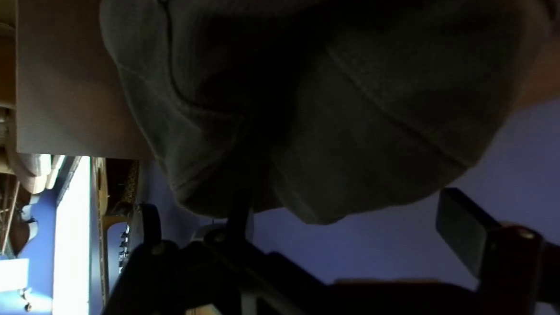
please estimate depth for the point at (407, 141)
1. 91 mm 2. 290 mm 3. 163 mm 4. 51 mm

1

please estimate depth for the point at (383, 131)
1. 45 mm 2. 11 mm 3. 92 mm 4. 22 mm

3

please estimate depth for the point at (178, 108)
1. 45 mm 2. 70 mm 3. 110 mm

3

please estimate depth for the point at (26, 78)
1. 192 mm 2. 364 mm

1

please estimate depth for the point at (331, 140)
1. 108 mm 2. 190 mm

1

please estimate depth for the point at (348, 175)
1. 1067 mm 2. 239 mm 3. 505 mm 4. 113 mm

4

